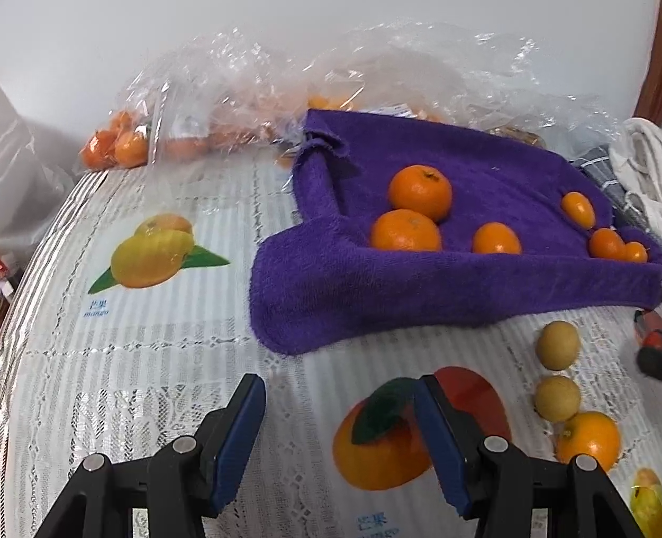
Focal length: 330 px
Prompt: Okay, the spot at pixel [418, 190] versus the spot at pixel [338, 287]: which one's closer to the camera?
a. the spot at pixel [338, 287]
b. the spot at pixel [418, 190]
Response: a.

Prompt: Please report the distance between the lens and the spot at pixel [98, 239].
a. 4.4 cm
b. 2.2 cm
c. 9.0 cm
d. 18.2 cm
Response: d.

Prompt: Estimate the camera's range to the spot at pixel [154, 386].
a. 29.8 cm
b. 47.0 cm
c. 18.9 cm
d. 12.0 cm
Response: d.

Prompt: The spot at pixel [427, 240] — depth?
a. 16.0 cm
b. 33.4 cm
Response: a.

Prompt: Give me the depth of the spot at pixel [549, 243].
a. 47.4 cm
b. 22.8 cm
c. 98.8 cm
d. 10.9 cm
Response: b.

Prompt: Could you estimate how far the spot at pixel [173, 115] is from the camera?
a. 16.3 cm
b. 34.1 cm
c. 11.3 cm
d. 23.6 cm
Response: d.

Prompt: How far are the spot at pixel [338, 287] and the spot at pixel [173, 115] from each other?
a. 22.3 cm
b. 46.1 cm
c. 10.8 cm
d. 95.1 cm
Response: a.

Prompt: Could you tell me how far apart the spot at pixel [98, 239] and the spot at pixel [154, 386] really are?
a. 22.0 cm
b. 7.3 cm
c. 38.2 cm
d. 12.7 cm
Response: d.

